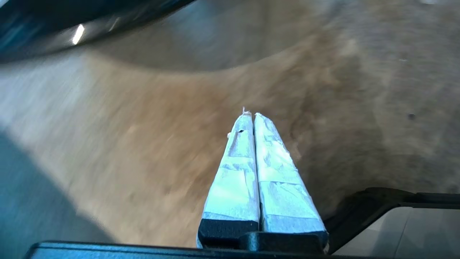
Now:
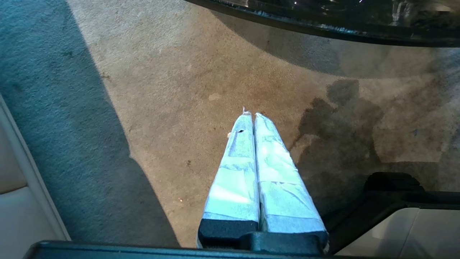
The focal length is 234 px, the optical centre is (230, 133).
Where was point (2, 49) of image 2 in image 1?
out of view
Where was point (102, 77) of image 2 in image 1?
[29, 151]
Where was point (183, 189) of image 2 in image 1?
[136, 222]
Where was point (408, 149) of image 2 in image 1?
[322, 107]
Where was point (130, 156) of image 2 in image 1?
[78, 211]
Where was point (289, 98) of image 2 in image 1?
[197, 104]
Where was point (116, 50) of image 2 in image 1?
[32, 122]
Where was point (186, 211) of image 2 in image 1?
[146, 243]
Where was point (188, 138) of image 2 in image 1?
[123, 174]
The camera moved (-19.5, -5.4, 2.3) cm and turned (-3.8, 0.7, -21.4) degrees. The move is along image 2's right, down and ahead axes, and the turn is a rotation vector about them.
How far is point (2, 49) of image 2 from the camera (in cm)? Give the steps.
In image 1: out of view, so can't triangulate
Depth by eye ≈ 58.9 cm
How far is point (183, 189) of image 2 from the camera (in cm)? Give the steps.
In image 1: (136, 222)
Lens distortion: small
With the camera's turn undone = (136, 222) rotated by (3.8, -0.7, 21.4) degrees = (111, 165)
Shift in x = 111 - 183 = -72 px
Pixels from centre = 111 - 230 = -119 px
Depth = (focal length * move right - pixels from centre * move ahead) / shift = (234 * (-19.5) - (-119) * 2.3) / (-72) = (-4563 - (-273.7)) / (-72) = -4289.3 / (-72) = 59.6 cm
